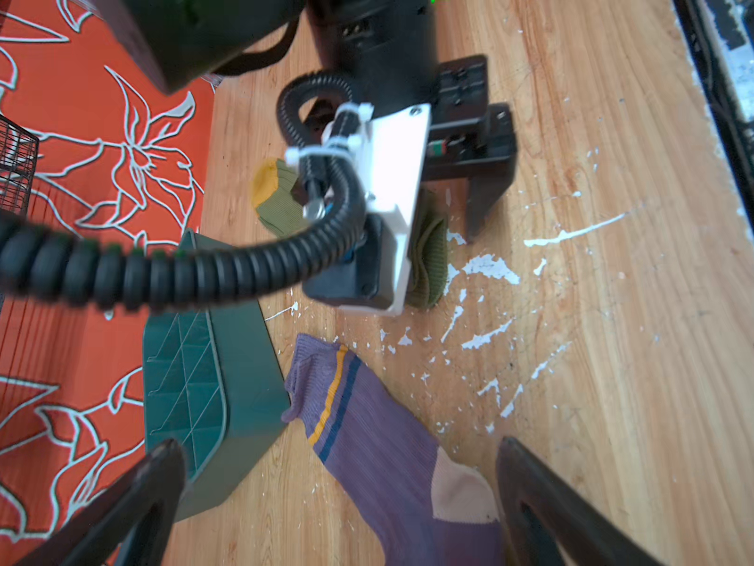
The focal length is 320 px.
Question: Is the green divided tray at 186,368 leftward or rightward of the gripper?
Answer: Left.

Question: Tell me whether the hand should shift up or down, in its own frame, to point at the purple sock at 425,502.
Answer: Down.

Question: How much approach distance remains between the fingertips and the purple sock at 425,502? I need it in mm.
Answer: About 64 mm.

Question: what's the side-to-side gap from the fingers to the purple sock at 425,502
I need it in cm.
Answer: 6.2 cm to the right.

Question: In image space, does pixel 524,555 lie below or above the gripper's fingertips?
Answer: Below.

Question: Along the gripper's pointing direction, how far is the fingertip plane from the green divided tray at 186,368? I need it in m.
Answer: About 0.271 m.

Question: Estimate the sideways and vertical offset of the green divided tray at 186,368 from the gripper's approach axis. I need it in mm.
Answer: 199 mm to the left, then 213 mm down.

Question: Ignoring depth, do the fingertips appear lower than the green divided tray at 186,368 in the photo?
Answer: Yes.

